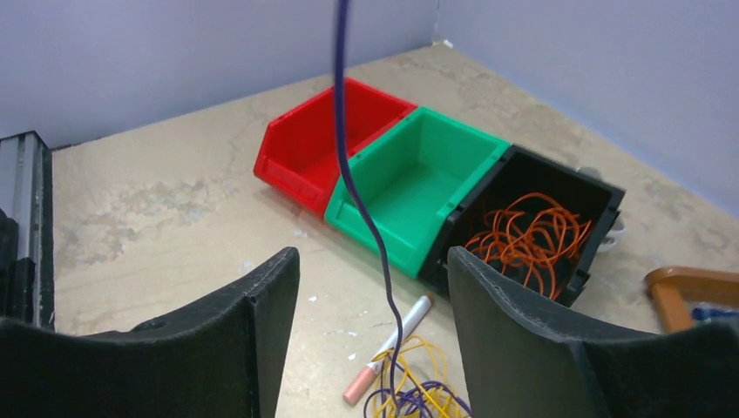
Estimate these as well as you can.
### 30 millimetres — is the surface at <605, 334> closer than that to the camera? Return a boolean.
false

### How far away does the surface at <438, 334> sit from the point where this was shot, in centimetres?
35 centimetres

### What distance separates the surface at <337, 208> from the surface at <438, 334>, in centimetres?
16 centimetres

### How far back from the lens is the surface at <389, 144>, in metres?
0.43 metres

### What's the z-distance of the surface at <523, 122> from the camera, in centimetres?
58 centimetres

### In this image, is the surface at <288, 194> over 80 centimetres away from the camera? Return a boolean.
false

